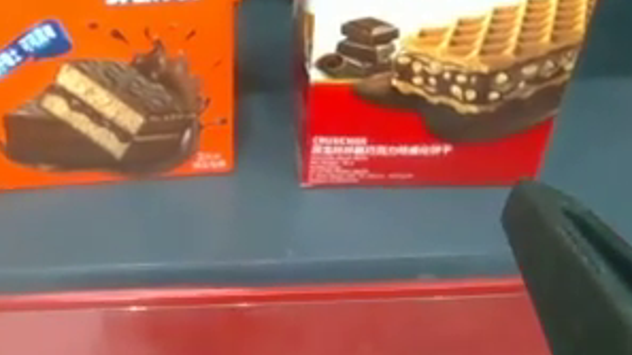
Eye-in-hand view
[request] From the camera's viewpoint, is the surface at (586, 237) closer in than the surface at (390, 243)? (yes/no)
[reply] Yes
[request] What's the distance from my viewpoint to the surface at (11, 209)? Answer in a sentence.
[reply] The estimated depth of the surface at (11, 209) from the camera is 27.4 cm.
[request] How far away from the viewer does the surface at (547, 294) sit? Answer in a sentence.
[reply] The z-distance from the camera to the surface at (547, 294) is 12.1 cm.
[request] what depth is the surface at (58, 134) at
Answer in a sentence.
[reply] The depth of the surface at (58, 134) is 27.3 cm.
